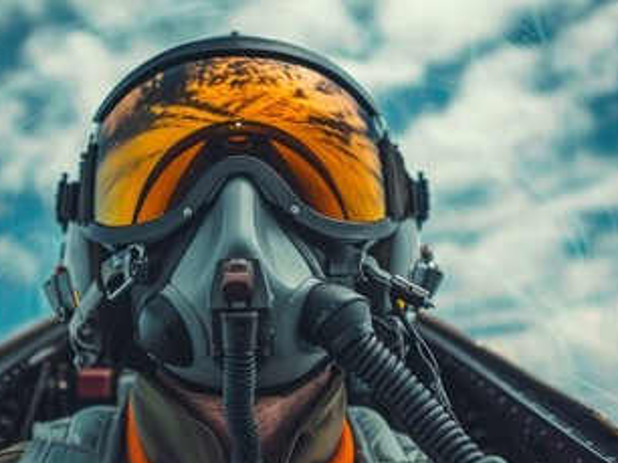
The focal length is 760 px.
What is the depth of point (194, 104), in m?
0.605
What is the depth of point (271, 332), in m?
0.506
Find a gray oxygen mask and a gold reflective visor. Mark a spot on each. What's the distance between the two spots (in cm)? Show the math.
Gray oxygen mask: at (231, 290), depth ≈ 48.2 cm
Gold reflective visor: at (237, 122), depth ≈ 59.3 cm
Offset in the image plane ≈ 12.5 cm
Depth offset = 59.3 - 48.2 = 11.1 cm
Total distance = √(offset in the image plane² + depth offset²) = √(12.5² + 11.1²) = 16.7 cm
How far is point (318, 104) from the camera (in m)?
0.623
